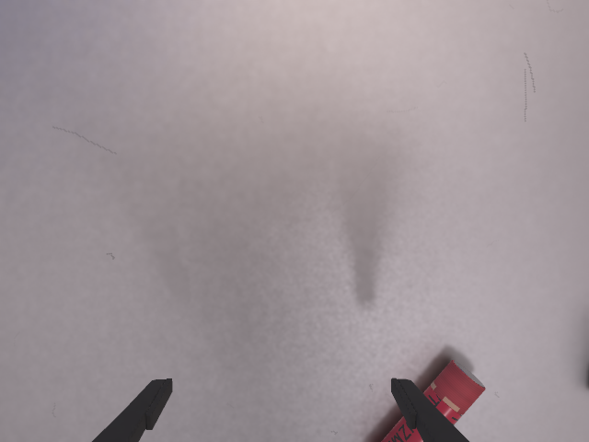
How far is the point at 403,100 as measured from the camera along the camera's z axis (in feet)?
0.50

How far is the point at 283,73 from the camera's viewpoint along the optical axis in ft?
0.50

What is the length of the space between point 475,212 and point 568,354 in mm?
66

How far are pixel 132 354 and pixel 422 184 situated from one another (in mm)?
124

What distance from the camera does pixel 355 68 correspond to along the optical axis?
5.98 inches

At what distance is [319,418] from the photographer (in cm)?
16.9

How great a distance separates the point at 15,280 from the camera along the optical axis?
0.530ft

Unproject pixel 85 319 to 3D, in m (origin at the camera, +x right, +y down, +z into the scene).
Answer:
(-0.078, 0.037, 0.164)

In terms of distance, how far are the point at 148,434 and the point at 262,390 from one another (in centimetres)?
4.7

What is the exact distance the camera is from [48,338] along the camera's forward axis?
0.540ft

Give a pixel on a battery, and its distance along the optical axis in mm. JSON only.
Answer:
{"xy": [446, 397], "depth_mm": 154}

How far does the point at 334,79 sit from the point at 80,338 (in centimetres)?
13.2

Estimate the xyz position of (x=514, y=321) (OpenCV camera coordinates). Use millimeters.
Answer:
(82, 37, 164)

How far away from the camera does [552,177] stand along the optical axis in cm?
15.7

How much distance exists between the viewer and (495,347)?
0.542 feet
